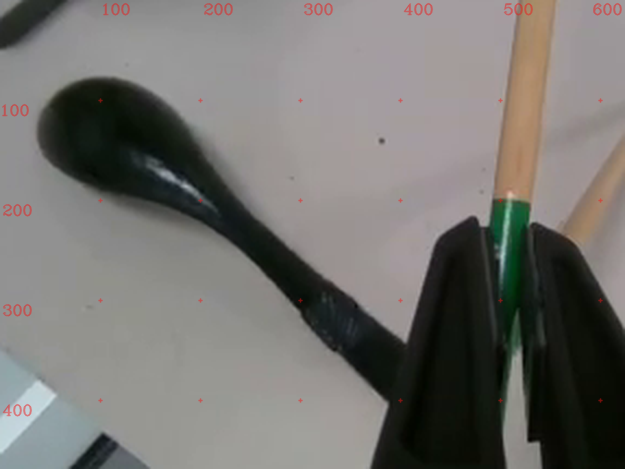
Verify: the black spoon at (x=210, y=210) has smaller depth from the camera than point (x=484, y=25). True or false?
True

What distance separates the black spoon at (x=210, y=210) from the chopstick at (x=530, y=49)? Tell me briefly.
About 131 mm apart.

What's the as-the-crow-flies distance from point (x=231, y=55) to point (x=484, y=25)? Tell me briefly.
Somewhere around 108 mm.

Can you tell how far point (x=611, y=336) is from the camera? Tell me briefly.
Its depth is about 95 mm.

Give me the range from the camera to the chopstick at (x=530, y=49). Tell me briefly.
Its depth is about 130 mm.

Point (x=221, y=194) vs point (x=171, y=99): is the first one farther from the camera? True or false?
False

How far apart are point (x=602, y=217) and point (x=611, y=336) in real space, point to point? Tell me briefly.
191 mm or so.

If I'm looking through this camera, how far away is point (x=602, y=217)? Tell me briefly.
271 mm, roughly.

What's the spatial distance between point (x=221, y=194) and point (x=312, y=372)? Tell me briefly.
I'd say 66 mm.

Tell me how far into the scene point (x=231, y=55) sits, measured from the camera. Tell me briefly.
292 mm, roughly.

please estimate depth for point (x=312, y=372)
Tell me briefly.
The camera is 245 mm from point (x=312, y=372).

